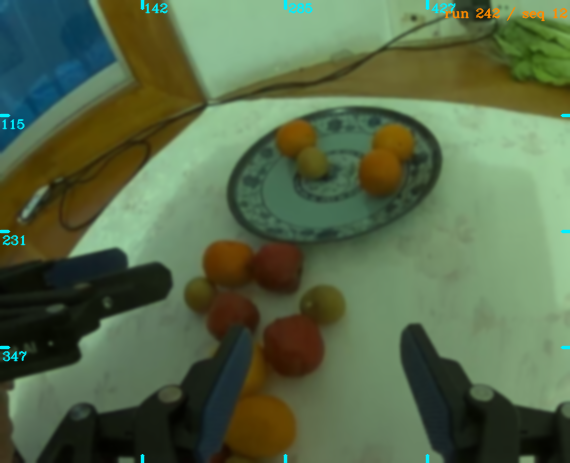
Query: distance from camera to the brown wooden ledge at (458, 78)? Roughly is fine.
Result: about 35 cm
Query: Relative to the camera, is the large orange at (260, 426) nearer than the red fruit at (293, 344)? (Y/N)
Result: Y
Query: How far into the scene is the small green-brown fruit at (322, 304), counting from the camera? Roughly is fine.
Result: about 17 cm
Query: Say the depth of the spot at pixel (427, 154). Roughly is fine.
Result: about 23 cm
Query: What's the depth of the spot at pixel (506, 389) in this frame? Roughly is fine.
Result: about 12 cm
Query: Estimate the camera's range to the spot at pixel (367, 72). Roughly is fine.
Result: about 42 cm
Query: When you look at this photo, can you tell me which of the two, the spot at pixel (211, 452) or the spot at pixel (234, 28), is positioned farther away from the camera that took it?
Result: the spot at pixel (234, 28)
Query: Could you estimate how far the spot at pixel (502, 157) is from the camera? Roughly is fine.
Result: about 23 cm
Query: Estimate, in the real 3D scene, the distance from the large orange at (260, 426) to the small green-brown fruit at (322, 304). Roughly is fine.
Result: about 7 cm
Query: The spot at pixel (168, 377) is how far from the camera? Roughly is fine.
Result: about 19 cm
